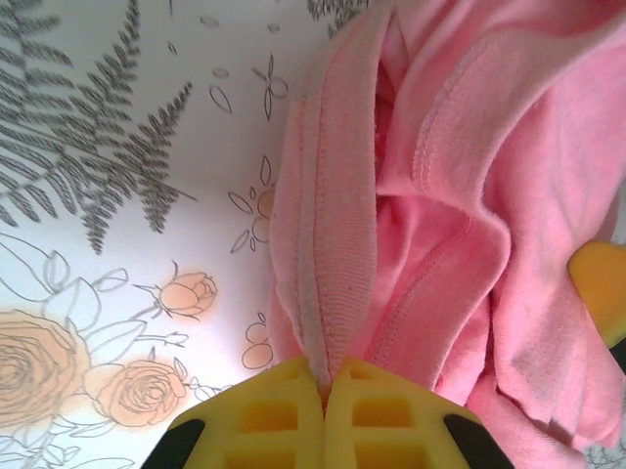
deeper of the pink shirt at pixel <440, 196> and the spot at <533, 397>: the spot at <533, 397>
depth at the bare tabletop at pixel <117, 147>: 117 mm
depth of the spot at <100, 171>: 116 mm
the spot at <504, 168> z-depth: 121 mm
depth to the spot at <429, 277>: 126 mm
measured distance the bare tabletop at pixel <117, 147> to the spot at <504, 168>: 122 mm
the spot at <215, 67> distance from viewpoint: 124 mm
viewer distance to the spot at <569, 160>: 126 mm
